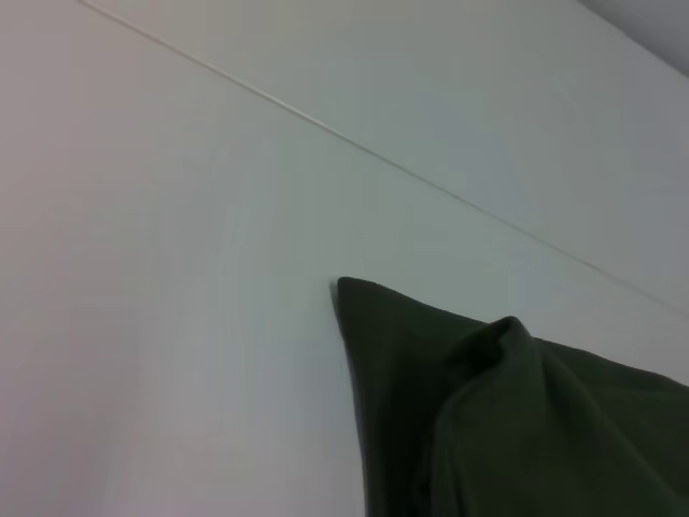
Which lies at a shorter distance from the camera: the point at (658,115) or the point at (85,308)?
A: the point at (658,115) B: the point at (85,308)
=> B: the point at (85,308)
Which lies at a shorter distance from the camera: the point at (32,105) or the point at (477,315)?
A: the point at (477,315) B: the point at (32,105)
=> B: the point at (32,105)
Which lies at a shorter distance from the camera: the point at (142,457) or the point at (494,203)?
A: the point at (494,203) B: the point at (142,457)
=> B: the point at (142,457)
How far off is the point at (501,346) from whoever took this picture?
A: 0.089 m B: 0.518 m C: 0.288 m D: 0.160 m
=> C: 0.288 m
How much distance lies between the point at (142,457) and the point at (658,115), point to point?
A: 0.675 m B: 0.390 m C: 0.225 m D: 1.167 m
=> A: 0.675 m
